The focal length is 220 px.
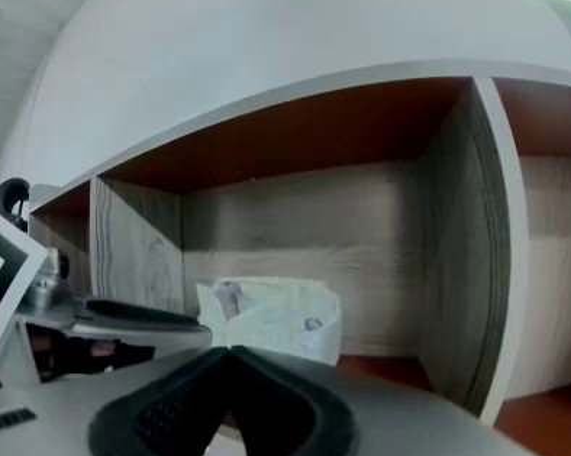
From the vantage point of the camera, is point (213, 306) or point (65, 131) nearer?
point (213, 306)

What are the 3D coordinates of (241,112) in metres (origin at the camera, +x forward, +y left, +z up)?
(0.121, 0.023, 0.070)

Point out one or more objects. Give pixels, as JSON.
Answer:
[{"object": "upright divider", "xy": [467, 246]}]

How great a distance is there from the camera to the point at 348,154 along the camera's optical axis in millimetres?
201

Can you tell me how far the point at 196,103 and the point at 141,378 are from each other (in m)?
0.346

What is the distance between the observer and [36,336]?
57 millimetres

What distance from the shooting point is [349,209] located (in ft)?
0.760

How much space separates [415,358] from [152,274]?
1.010ft

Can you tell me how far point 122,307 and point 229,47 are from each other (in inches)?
14.80

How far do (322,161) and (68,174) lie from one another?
2.145 feet

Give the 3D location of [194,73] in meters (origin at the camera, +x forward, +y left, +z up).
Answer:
(0.293, 0.131, 0.255)

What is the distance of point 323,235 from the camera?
0.237 metres

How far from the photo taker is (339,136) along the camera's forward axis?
6.47 inches

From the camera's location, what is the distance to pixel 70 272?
12.31 inches

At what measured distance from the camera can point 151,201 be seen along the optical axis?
0.233m

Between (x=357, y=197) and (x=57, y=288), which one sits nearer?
(x=57, y=288)

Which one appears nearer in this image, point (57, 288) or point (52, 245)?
point (57, 288)

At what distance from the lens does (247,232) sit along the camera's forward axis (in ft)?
0.852
